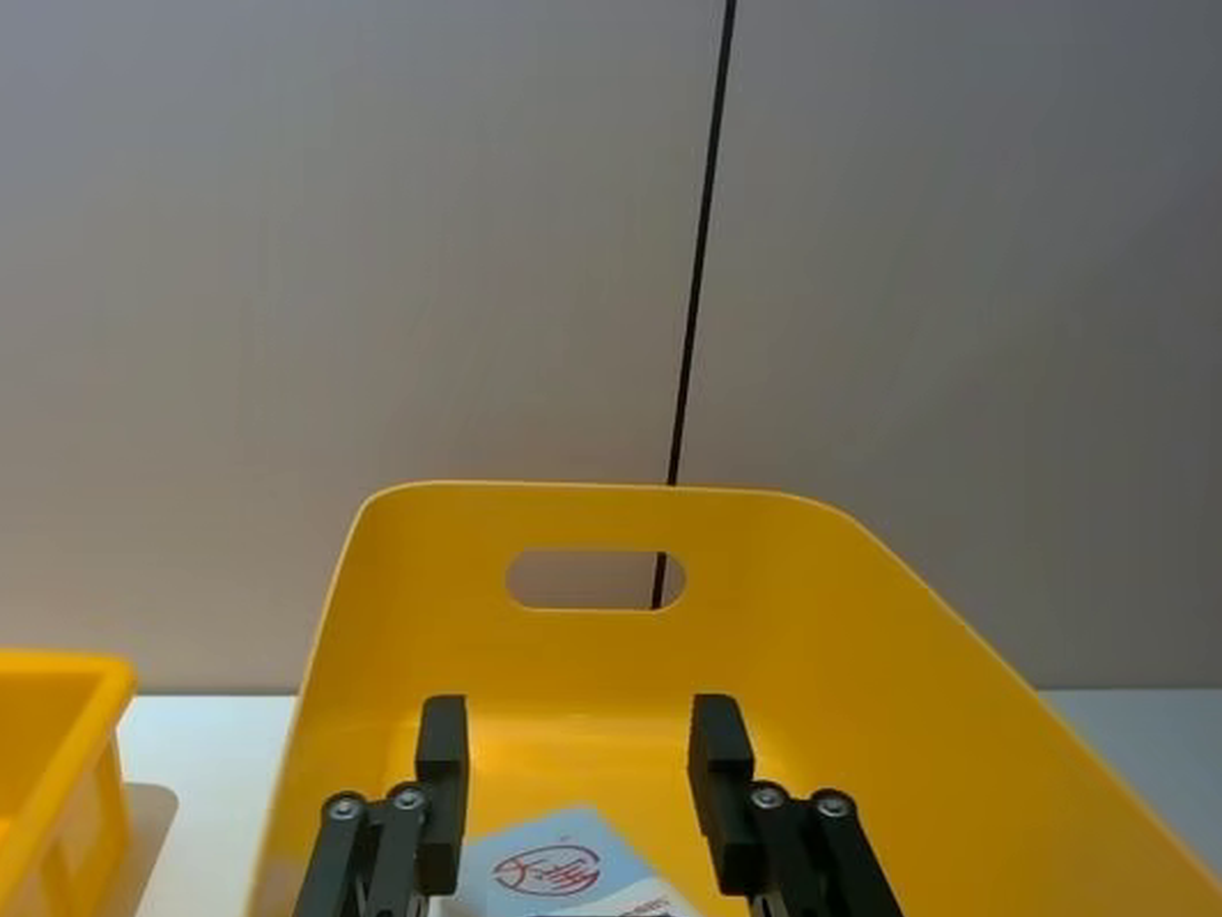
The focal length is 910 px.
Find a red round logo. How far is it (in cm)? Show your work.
Location: (547, 872)
Edges: (495, 869), (598, 869)
Size in the image = 598 - 495 = 103 px
Actual size ≈ 3.9 cm
Distance = focal length × actual size / size in the image = 910 × 3.9 / 103 = 34.5 cm
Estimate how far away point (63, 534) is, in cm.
39.5
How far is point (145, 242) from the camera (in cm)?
34.6
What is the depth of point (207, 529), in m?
0.400
